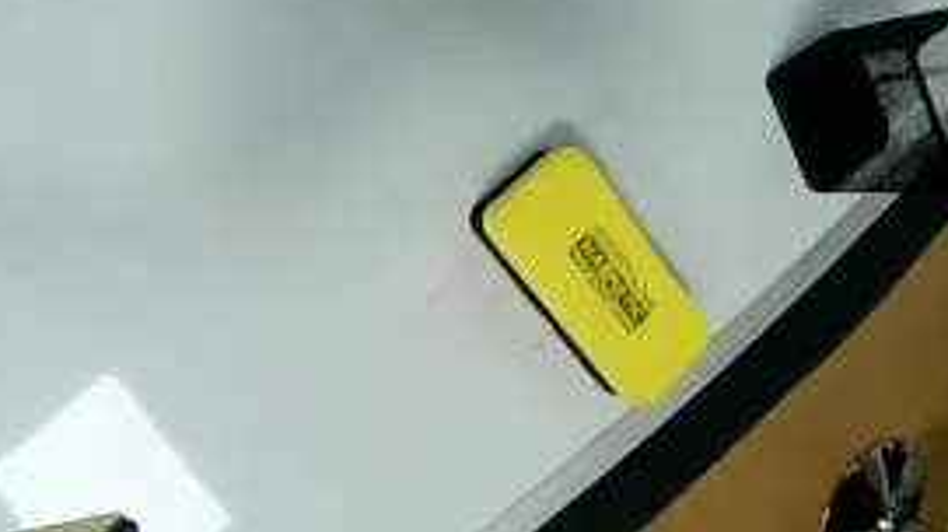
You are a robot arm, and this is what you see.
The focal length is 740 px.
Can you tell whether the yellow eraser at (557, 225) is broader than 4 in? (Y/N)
N
